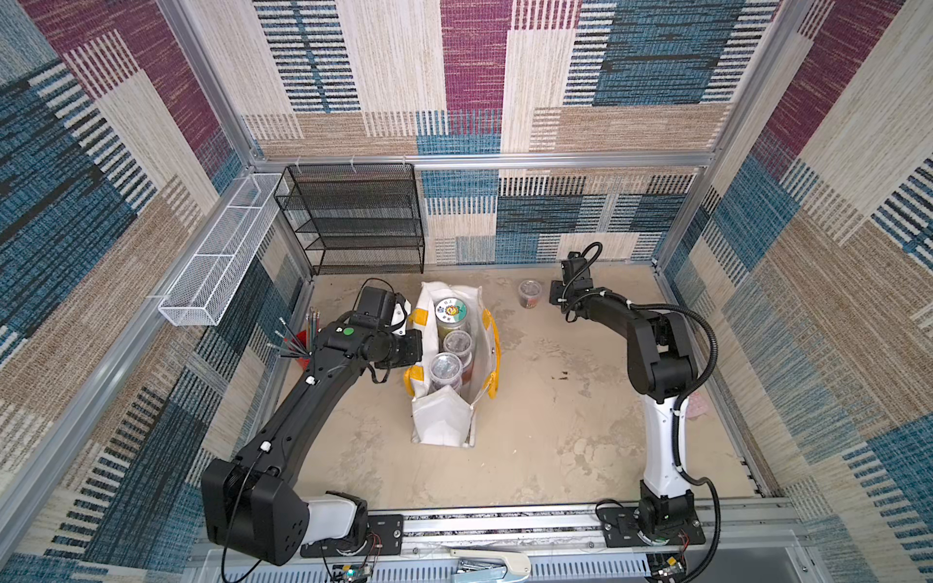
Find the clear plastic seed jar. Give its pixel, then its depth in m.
(530, 290), 1.111 m
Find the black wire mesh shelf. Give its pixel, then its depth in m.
(347, 218), 1.122 m
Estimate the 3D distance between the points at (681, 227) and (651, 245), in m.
0.11
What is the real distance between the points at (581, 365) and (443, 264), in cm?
56.1
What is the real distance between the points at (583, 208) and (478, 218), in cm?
31.7
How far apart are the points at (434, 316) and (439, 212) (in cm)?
38.3
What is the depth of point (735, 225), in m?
0.92
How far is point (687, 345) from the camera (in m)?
0.62
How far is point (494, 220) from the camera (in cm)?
113.9
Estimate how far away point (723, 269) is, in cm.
96.9
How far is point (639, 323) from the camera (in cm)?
61.9
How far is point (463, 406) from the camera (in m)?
0.69
